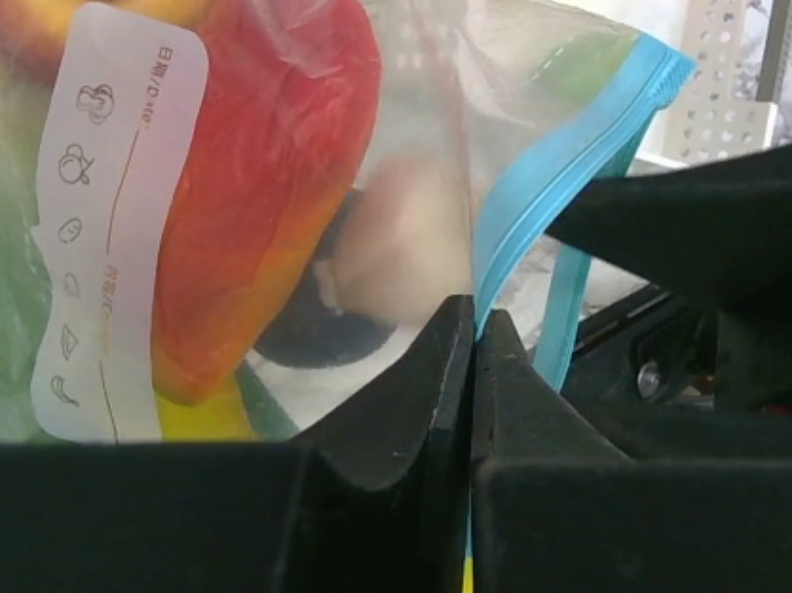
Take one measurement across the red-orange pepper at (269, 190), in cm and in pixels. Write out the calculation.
Actual span ≈ 3.6 cm
Endpoints: (183, 175), (338, 203)
Span in the image = √((338 - 183)² + (203 - 175)²) = 158 px
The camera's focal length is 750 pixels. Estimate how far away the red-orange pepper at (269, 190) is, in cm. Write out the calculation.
Depth = focal length × actual span / span in the image = 750 × 3.6 / 158 = 17.1 cm
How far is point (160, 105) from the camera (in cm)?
17.5
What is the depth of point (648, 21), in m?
0.542
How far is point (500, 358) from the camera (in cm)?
10.9
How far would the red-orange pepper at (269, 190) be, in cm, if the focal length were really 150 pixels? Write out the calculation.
Depth = focal length × actual span / span in the image = 150 × 3.6 / 158 = 3.4 cm
